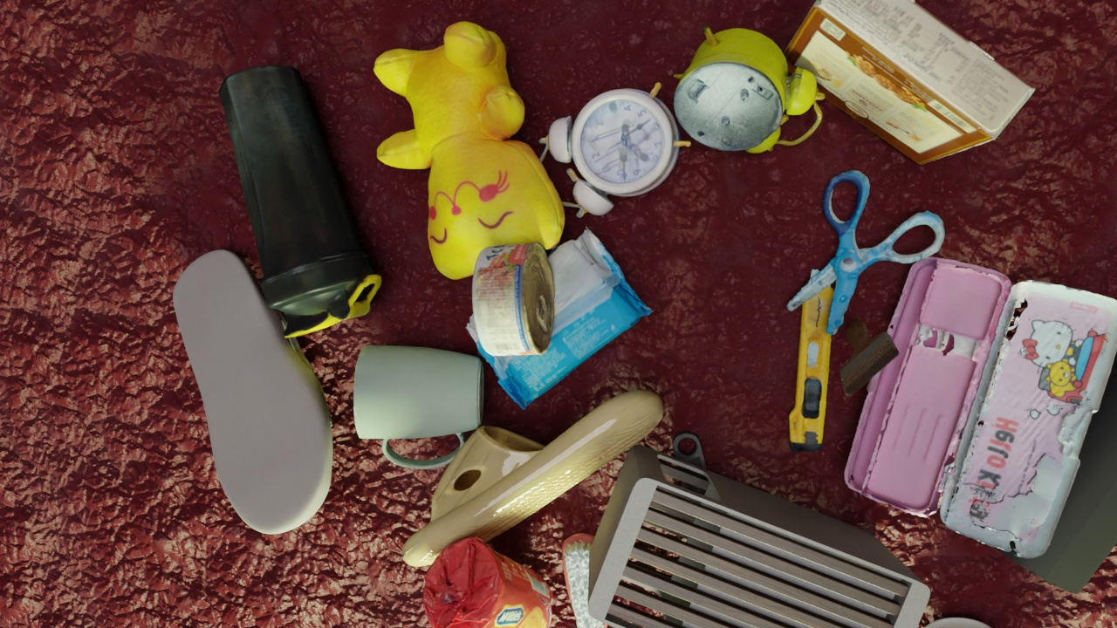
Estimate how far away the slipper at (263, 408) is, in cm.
73.8
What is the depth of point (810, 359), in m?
0.668
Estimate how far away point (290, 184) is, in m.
0.642
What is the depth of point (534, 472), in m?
0.654
